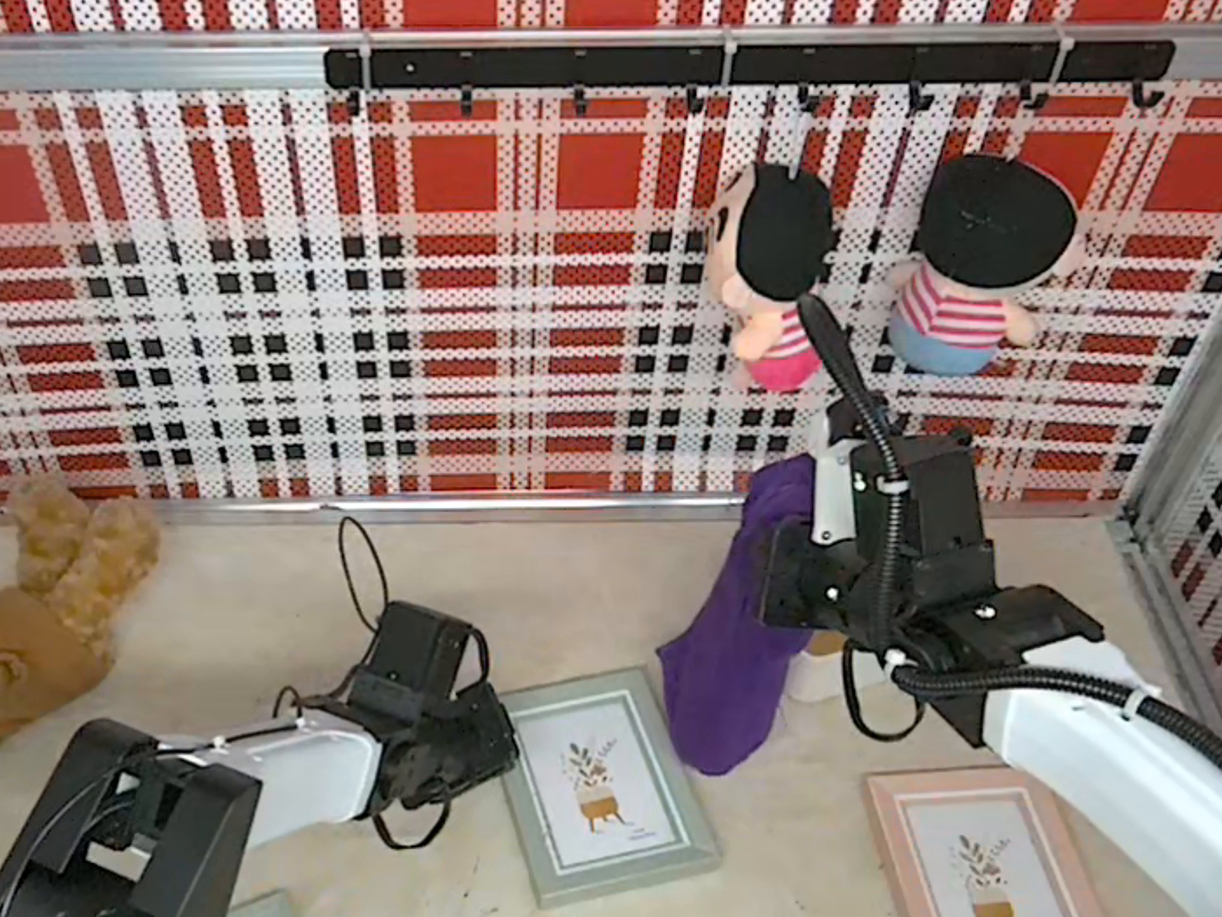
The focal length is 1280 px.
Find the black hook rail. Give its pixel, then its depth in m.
(1027, 65), 0.901 m
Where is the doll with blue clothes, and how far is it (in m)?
(987, 226), 0.939 m
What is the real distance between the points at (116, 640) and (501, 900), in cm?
41.6
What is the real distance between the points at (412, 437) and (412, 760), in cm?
50.9
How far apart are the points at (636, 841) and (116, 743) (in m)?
0.501
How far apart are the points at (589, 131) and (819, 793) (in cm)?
55.0
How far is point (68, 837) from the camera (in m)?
0.580
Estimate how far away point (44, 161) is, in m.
0.995
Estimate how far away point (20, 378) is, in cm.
116.5
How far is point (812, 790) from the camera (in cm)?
103.2
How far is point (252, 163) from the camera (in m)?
1.002
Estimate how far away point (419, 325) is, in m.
1.137
